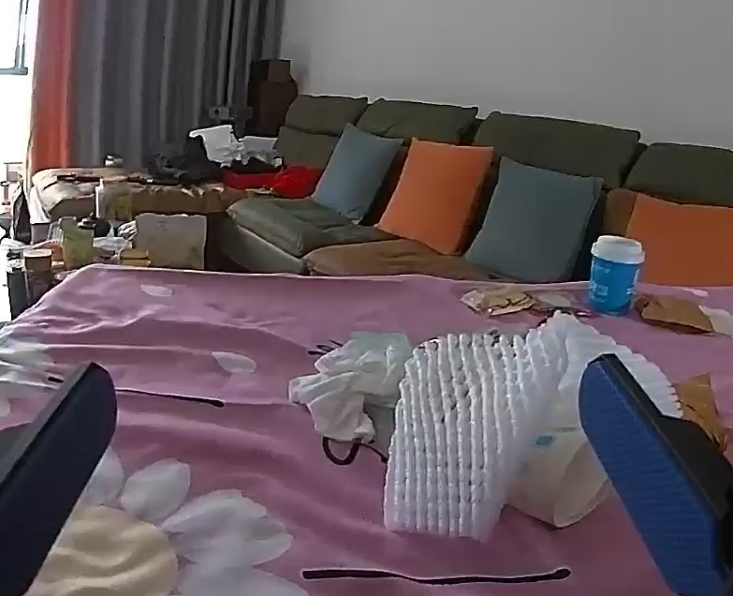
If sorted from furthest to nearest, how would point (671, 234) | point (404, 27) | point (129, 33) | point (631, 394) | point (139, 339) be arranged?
1. point (129, 33)
2. point (404, 27)
3. point (671, 234)
4. point (139, 339)
5. point (631, 394)

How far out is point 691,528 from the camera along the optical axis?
2.76 inches

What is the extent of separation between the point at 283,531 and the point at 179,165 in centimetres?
297.4

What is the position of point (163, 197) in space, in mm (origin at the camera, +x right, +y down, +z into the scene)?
(-897, -427, 2405)

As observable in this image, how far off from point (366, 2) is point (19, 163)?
2.640m

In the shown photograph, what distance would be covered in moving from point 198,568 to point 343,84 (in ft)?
11.527

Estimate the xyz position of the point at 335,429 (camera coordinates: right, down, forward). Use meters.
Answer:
(-0.017, 0.077, 0.329)

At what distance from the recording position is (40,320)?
0.403 metres

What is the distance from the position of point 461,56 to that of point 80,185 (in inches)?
78.08

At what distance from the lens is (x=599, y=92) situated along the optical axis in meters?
2.036

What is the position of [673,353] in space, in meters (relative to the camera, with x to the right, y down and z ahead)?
(0.270, 0.058, 0.458)

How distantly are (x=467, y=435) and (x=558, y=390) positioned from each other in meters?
0.049

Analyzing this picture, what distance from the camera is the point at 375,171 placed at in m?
2.455

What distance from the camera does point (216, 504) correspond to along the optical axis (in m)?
0.254

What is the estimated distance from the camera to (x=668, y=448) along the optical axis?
0.082 meters

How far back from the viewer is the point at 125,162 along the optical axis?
3594 mm

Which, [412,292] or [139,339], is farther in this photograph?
[412,292]

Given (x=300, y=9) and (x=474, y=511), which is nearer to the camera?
(x=474, y=511)

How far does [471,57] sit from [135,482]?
2.684 metres

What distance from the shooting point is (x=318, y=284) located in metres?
0.577

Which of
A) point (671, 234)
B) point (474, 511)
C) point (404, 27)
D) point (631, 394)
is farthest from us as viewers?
point (404, 27)

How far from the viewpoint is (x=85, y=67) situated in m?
3.277
